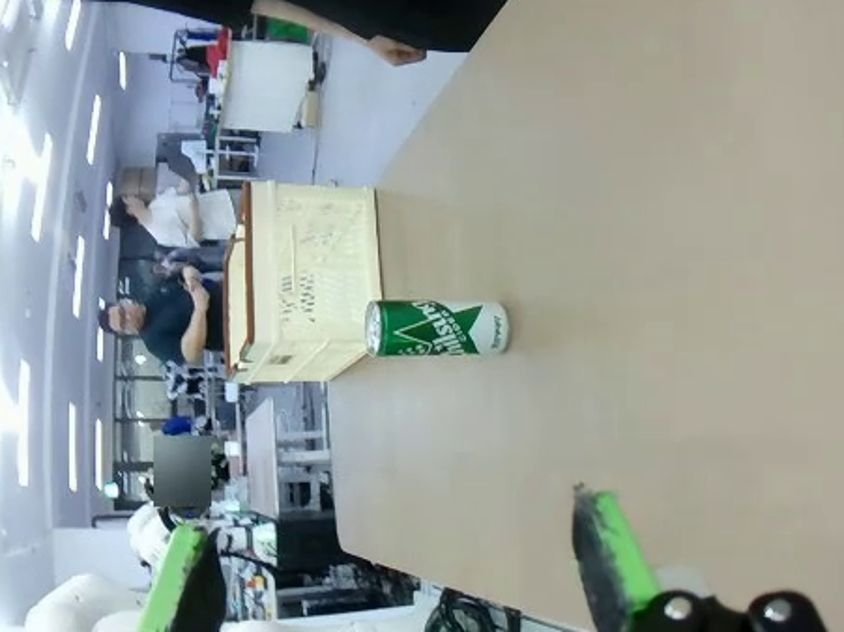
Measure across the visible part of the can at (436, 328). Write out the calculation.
Physical span ≈ 4.9 cm
Endpoints: (436, 301), (436, 354)
Apparent span = 354 - 301 = 53 px
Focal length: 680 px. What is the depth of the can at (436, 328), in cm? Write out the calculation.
Depth = focal length * physical span / apparent span = 680 * 4.9 / 53 = 62.9 cm
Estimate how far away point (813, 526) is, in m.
0.316
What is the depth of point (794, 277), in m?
0.335
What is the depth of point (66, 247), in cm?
492.0
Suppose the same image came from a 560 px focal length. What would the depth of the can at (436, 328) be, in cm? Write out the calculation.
Depth = focal length * physical span / apparent span = 560 * 4.9 / 53 = 51.8 cm
